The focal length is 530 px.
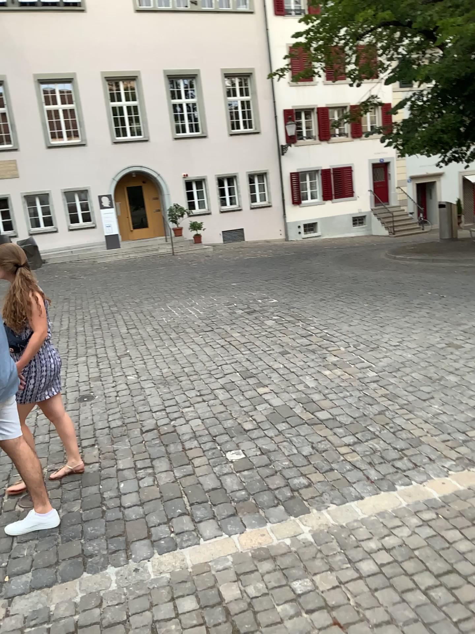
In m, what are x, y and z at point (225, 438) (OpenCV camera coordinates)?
(-0.10, 0.95, 4.09)

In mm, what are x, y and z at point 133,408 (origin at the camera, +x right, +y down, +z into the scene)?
(-951, 847, 4789)

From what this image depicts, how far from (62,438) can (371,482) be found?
6.94 feet

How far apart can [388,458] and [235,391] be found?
5.79 feet

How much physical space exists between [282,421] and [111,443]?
1.37 metres

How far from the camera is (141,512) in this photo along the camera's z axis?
3.21 m

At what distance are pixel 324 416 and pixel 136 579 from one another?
2.10 meters

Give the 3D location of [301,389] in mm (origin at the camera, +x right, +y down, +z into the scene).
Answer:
(586, 680, 4879)

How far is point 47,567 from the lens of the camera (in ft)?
9.17

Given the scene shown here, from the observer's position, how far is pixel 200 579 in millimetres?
2602

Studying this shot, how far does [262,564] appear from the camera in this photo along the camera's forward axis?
2.66 meters

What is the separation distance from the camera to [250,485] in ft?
11.2

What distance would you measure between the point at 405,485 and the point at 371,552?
0.69 meters

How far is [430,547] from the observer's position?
2.66 m

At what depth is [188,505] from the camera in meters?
3.25

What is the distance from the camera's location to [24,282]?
3332 mm

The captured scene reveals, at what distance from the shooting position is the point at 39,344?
138 inches
